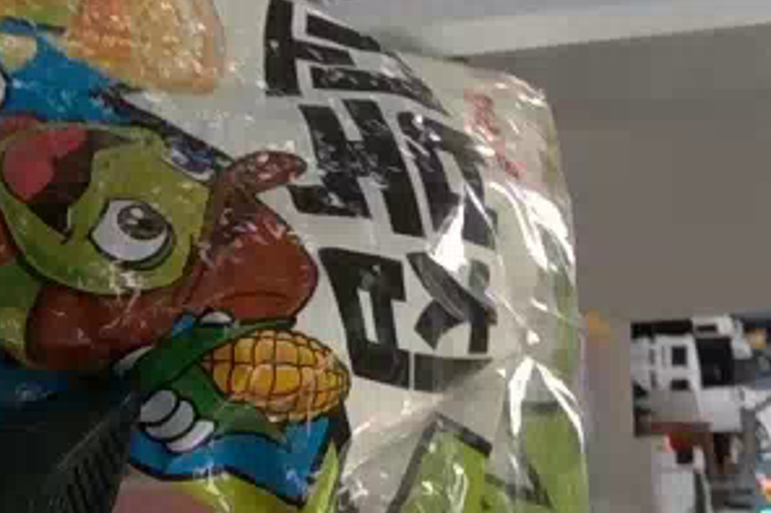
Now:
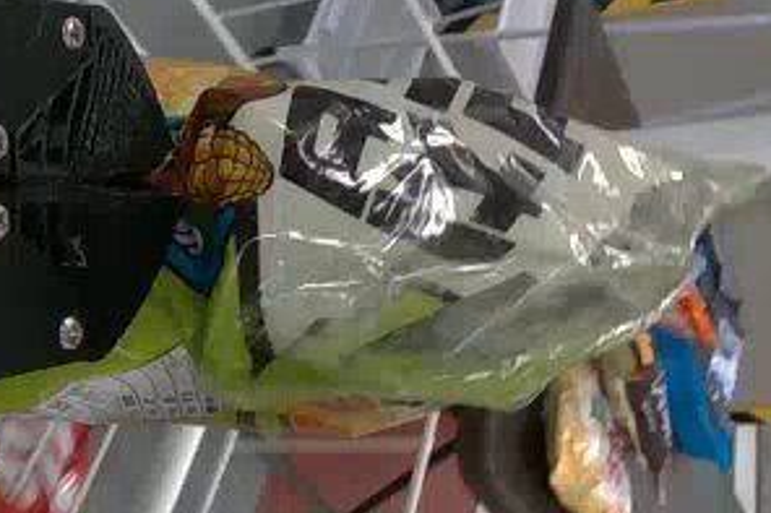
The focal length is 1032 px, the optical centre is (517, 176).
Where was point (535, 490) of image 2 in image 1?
hidden
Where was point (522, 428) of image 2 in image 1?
hidden
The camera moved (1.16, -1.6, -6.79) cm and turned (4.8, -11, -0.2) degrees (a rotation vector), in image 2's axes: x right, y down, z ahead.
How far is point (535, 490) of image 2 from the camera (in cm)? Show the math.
Match in image 1: hidden, so can't triangulate
Estimated depth: about 107.0 cm
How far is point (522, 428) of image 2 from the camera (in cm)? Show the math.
Match in image 1: hidden, so can't triangulate
Estimated depth: about 105.7 cm
